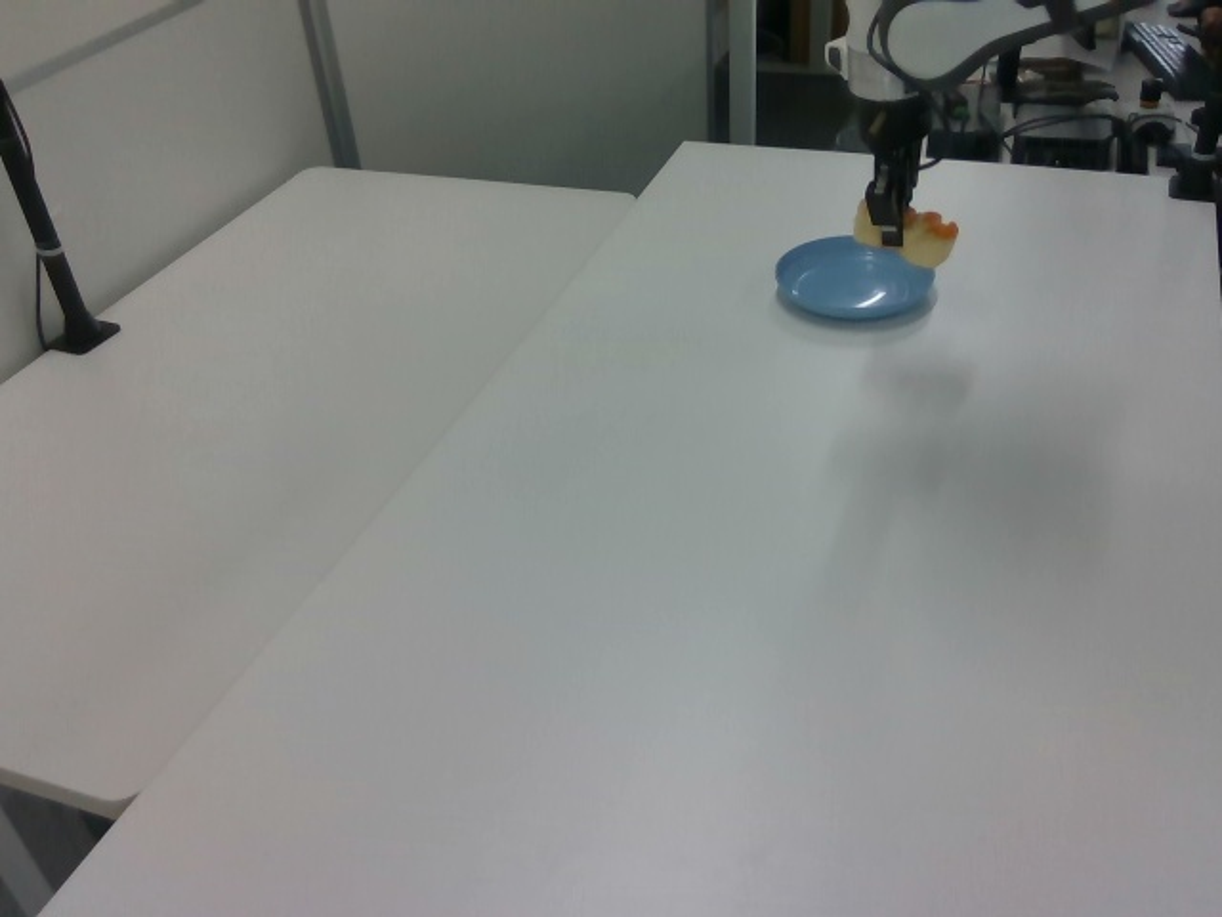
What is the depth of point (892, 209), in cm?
120.0
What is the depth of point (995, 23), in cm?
94.7
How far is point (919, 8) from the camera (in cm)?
96.9
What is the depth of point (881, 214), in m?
1.23
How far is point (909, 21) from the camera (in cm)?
97.6
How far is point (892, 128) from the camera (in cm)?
116.0
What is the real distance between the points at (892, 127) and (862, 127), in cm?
3.5
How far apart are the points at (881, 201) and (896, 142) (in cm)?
6.0
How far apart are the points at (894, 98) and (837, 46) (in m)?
0.09
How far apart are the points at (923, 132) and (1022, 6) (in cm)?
24.6
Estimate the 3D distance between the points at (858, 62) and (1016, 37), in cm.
20.5
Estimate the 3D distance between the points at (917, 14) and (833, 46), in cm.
22.4
